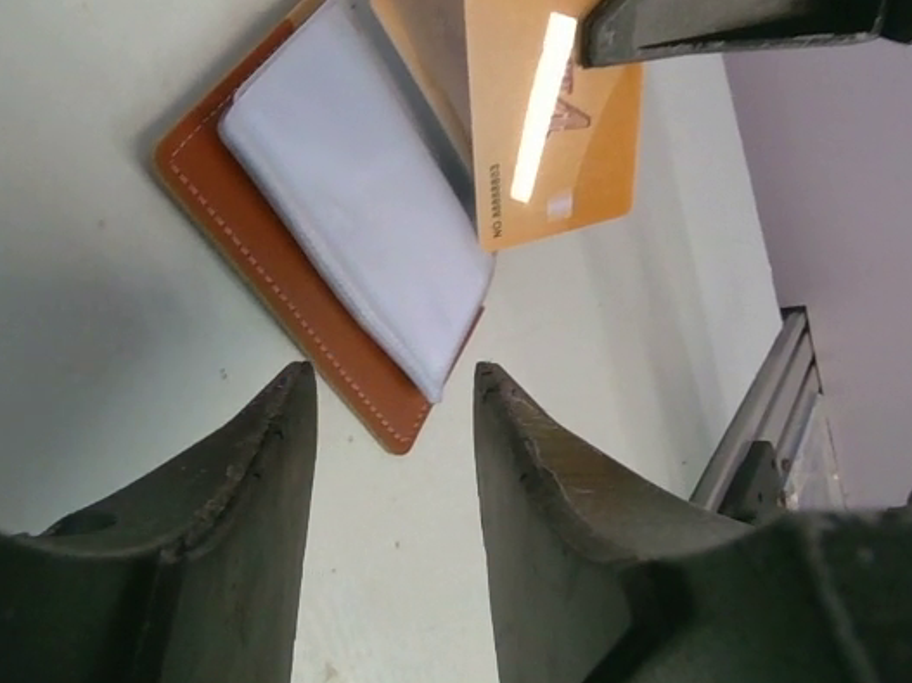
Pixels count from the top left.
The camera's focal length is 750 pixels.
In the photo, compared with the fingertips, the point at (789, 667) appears lower.
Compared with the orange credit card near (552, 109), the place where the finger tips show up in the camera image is lower.
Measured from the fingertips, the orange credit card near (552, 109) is 104 mm away.
